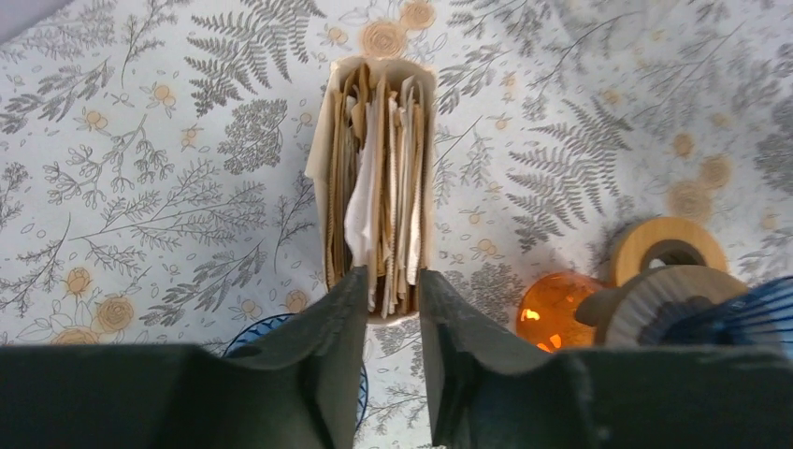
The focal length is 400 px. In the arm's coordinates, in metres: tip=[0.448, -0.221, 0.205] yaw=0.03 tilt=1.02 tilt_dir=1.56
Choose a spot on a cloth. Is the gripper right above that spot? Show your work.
Cloth: at (598, 136)
Spot straight below the gripper: (384, 281)
Offset right in the picture ≈ 0.199 m
Offset up in the picture ≈ 0.134 m
Picture right, in the arm's axes = (cos(yaw), sin(yaw)) = (cos(0.03), sin(0.03)) = (1.000, 0.030)
Picture up, in the arm's axes = (-sin(yaw), cos(yaw)) = (-0.030, 1.000)
Move = offset right × picture right + offset up × picture up = 0.199 × (1.000, 0.030) + 0.134 × (-0.030, 1.000) = (0.195, 0.140) m
Goal = tip + move = (0.448, -0.221) + (0.195, 0.140) = (0.643, -0.081) m
Distance to move = √(0.195² + 0.140²) = 0.240 m
Lined up (within 0.02 m)? 0.240 ≥ 0.02, so no
